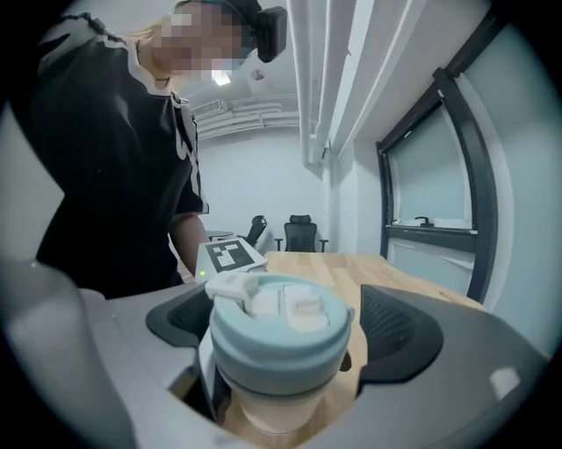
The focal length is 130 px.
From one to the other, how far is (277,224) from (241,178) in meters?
1.110

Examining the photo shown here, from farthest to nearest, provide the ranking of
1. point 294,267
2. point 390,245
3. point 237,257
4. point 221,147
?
point 221,147 > point 390,245 > point 294,267 > point 237,257

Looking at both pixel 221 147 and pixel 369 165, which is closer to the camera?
pixel 369 165

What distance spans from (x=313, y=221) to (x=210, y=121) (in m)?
2.669

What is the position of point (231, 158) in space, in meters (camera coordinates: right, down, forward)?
(-1.051, -1.321, 2.433)

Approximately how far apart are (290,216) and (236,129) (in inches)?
75.90

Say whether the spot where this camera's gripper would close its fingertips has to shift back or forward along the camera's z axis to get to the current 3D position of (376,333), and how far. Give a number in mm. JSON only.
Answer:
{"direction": "back", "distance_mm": 51}

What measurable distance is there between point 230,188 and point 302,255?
2.166 m

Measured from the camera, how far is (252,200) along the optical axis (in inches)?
93.77

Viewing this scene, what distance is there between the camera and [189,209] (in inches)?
11.01

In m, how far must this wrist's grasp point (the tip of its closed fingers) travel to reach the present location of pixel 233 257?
0.080

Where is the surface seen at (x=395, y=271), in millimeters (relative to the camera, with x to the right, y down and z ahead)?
(514, 220, 483)

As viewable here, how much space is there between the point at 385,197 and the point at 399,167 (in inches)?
12.24

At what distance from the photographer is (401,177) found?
0.891 meters

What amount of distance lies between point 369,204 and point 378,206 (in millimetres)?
94

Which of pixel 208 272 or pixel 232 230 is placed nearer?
pixel 208 272

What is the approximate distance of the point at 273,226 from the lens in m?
2.330

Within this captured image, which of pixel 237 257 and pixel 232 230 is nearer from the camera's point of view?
pixel 237 257

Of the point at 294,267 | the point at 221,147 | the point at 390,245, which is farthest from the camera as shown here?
the point at 221,147

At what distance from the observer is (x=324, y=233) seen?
1.835m

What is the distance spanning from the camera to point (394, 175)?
0.967 m

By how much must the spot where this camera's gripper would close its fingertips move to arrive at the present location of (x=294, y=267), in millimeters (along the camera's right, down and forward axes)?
(63, 165, 536)

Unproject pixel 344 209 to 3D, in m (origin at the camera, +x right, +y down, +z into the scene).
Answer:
(0.758, -0.177, 1.555)

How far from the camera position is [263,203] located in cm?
235.1

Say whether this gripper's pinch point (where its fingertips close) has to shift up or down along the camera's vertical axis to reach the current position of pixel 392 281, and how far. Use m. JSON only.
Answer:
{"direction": "down", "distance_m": 0.167}

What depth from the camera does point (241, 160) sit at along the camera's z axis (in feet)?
7.878

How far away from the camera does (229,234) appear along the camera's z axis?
7.569ft
